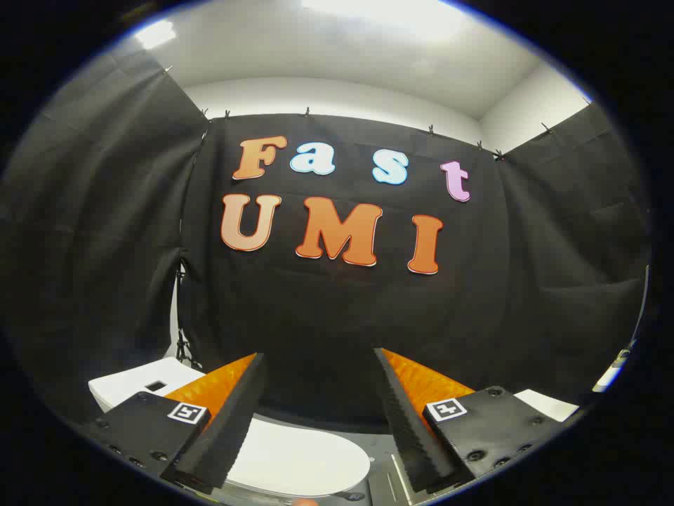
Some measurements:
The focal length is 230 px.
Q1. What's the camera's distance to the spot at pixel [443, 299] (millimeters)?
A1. 1039 millimeters

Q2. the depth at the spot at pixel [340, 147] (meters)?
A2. 1.123 meters

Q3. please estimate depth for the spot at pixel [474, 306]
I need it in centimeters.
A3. 102.9 centimeters

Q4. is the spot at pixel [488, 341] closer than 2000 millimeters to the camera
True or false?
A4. true

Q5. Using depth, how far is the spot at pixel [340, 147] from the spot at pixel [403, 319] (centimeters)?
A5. 106.0 centimeters

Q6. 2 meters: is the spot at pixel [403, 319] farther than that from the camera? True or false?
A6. false

